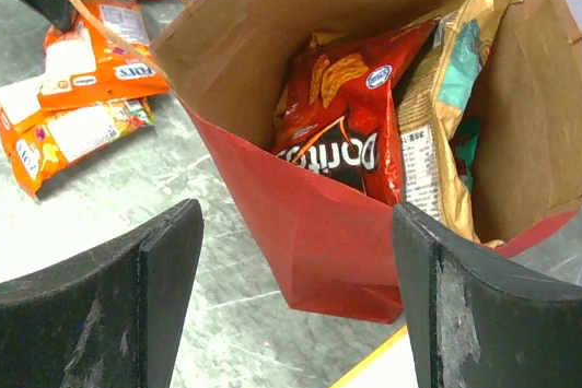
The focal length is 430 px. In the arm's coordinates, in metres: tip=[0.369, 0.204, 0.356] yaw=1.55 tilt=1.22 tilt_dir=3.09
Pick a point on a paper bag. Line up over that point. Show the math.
Paper bag: pixel (321, 233)
Spot straight below the gripper: (288, 261)
Error right in the picture ≈ 0.021 m
Error up in the picture ≈ 0.014 m
Picture right, in the arm's axes = (cos(yaw), sin(yaw)) = (cos(1.55), sin(1.55)) = (0.021, 1.000)
Picture up, in the arm's axes = (-sin(yaw), cos(yaw)) = (-1.000, 0.021)
Move = error right * picture right + error up * picture up = 0.021 * (0.021, 1.000) + 0.014 * (-1.000, 0.021) = (-0.014, 0.021) m
Goal = tip + move = (0.369, 0.204) + (-0.014, 0.021) = (0.355, 0.225) m
Distance to move = sqrt((-0.014)^2 + 0.021^2) = 0.025 m
Lined up already (within 0.02 m)? 0.025 >= 0.02, so no
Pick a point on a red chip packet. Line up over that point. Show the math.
Red chip packet: pixel (338, 131)
Spot straight below the gripper: (288, 261)
Error right in the picture ≈ 0.041 m
Error up in the picture ≈ 0.108 m
Picture right, in the arm's axes = (cos(yaw), sin(yaw)) = (cos(1.55), sin(1.55)) = (0.021, 1.000)
Picture up, in the arm's axes = (-sin(yaw), cos(yaw)) = (-1.000, 0.021)
Move = error right * picture right + error up * picture up = 0.041 * (0.021, 1.000) + 0.108 * (-1.000, 0.021) = (-0.107, 0.043) m
Goal = tip + move = (0.369, 0.204) + (-0.107, 0.043) = (0.262, 0.247) m
Distance to move = sqrt((-0.107)^2 + 0.043^2) = 0.115 m
Lined up already (within 0.02 m)? 0.115 >= 0.02, so no
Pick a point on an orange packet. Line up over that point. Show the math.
Orange packet: pixel (44, 142)
Spot straight below the gripper: (288, 261)
Error right in the picture ≈ -0.264 m
Error up in the picture ≈ 0.133 m
Picture right, in the arm's axes = (cos(yaw), sin(yaw)) = (cos(1.55), sin(1.55)) = (0.021, 1.000)
Picture up, in the arm's axes = (-sin(yaw), cos(yaw)) = (-1.000, 0.021)
Move = error right * picture right + error up * picture up = -0.264 * (0.021, 1.000) + 0.133 * (-1.000, 0.021) = (-0.139, -0.261) m
Goal = tip + move = (0.369, 0.204) + (-0.139, -0.261) = (0.230, -0.057) m
Distance to move = sqrt((-0.139)^2 + (-0.261)^2) = 0.296 m
Lined up already (within 0.02 m)? 0.296 >= 0.02, so no
